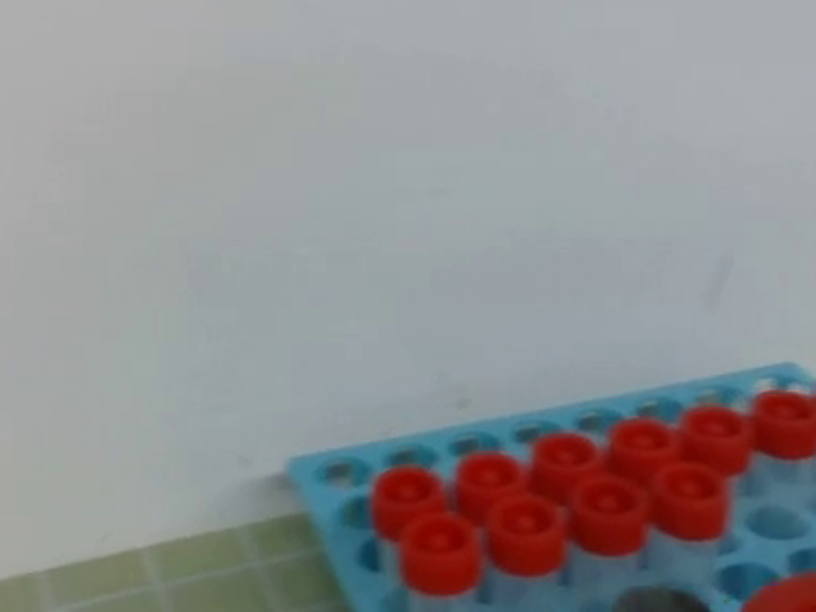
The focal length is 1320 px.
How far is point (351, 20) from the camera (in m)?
0.591
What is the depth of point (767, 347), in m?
0.767
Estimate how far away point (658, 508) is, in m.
0.525
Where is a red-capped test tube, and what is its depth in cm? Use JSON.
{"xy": [523, 528], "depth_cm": 51.5}
